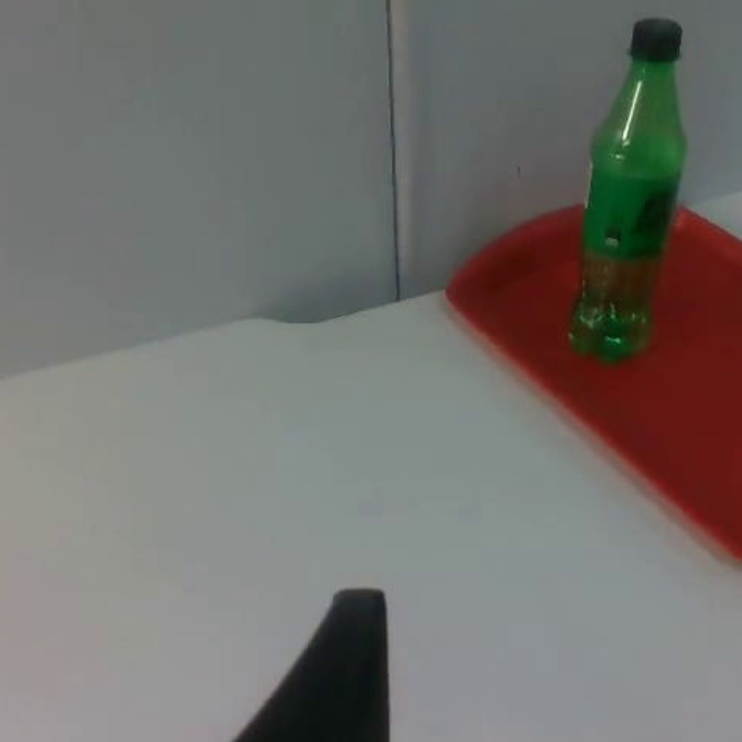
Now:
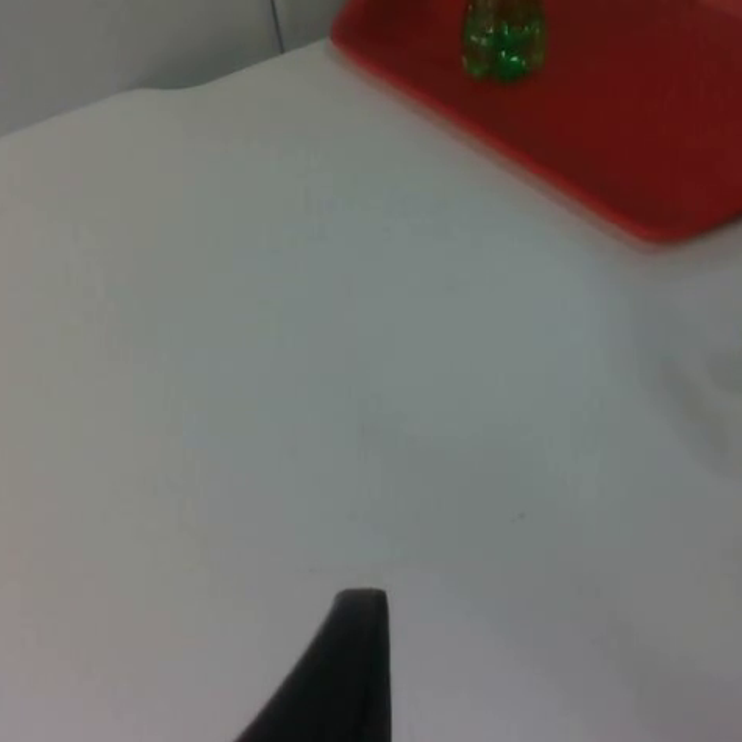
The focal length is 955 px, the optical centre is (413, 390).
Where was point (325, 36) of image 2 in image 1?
[441, 289]
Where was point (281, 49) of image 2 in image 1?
[398, 296]
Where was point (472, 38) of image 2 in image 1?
[580, 318]
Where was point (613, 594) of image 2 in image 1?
out of view
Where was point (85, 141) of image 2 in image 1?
[204, 364]
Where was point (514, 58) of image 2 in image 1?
[619, 340]
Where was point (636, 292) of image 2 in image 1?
[722, 615]
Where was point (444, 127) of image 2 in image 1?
[543, 399]
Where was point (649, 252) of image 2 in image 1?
[737, 570]
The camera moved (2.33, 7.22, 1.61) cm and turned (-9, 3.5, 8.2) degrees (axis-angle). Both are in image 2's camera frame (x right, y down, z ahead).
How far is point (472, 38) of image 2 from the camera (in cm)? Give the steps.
In image 1: (580, 318)
Lens distortion: small
Without the rotation = (580, 318) rotated by (9, -3.5, -8.2) degrees = (501, 146)
Shift in y = 146 - 38 = 108 px
Pixels from centre = 146 - 390 = -244 px
Depth = (focal length * move down - pixels from centre * move ahead) / shift = (955 * 7.22 - (-244) * 1.61) / 108 = (6895.1 - (-392.84)) / 108 = 7287.94 / 108 = 67.5 cm
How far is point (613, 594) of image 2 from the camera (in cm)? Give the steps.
In image 1: out of view, so can't triangulate
Depth by eye: about 42.9 cm
